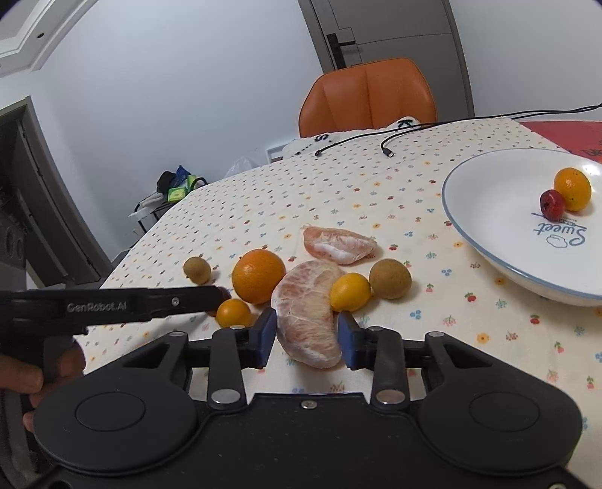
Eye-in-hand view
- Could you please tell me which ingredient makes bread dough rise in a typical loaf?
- Yeast
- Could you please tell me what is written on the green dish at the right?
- The dish is white; it says "Sweet".
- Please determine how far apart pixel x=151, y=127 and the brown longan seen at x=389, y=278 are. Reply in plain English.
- Estimated: 212.6 cm.
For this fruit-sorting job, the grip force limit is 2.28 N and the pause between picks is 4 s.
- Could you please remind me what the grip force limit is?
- 2.28 N
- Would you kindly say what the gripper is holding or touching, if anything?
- The gripper's jaws are around a large peeled citrus segment and appear to be touching it.
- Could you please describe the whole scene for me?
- A black gripper reaches over a table with a pale, small-patterned covering, where peeled citrus pieces and several small round orange and brown fruits are gathered. A white dish with a blue rim sits to the right with two small fruits in it. An orange-brown chair, a grey door and pale walls are in the background.
